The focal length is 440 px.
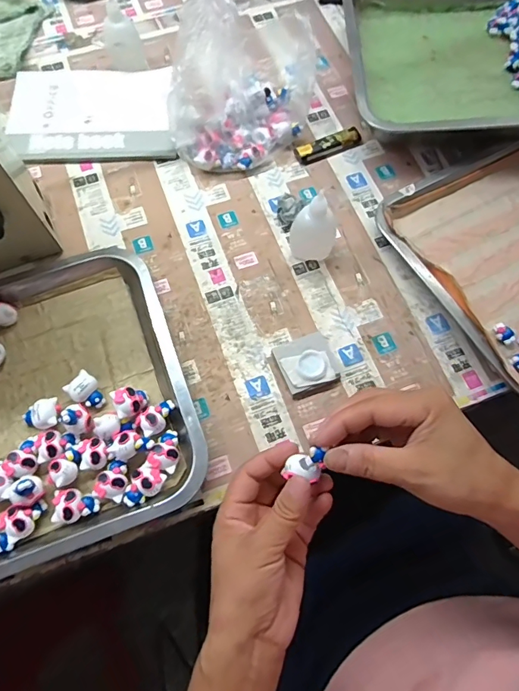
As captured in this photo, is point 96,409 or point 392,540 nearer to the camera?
point 96,409

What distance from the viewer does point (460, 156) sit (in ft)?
1.649

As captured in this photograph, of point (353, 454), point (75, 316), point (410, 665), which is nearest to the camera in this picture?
point (353, 454)

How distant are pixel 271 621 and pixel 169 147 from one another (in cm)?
47.1

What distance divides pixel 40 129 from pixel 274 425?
43.2 centimetres

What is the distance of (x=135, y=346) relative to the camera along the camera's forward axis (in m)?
0.415

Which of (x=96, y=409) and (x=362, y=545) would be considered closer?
(x=96, y=409)

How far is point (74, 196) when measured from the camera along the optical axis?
0.483 metres

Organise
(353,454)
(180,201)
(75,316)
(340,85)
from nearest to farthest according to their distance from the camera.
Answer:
(353,454) → (75,316) → (180,201) → (340,85)

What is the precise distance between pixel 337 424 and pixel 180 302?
8.66 inches

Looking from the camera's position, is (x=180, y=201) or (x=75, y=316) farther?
(x=180, y=201)

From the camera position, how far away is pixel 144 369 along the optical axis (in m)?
0.407

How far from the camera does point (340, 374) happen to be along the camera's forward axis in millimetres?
414

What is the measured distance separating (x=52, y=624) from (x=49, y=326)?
25.18 inches

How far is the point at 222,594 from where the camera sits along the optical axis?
0.924 feet

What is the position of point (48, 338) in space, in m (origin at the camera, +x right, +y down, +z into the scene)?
(-0.203, -0.007, 0.421)

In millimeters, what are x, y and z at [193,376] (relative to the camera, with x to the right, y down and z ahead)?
(-62, 29, 411)

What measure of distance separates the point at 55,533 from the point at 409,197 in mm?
465

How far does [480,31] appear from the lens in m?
0.543

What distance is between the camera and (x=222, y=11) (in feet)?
1.463

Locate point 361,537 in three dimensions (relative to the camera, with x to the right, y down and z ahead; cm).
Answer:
(10.5, 19.7, 45.0)

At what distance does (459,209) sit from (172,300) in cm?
32.6

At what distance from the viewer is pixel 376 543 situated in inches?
17.51
